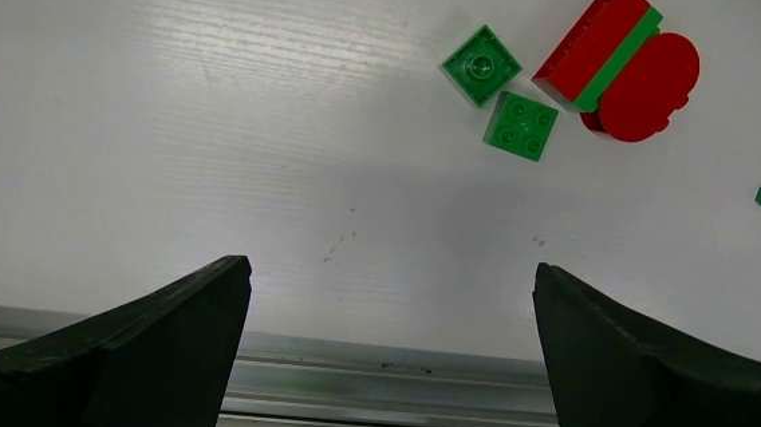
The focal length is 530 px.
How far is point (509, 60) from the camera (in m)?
0.29
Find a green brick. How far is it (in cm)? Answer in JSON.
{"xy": [521, 122], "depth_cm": 29.7}
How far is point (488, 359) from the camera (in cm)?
35.4
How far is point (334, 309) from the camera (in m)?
0.34
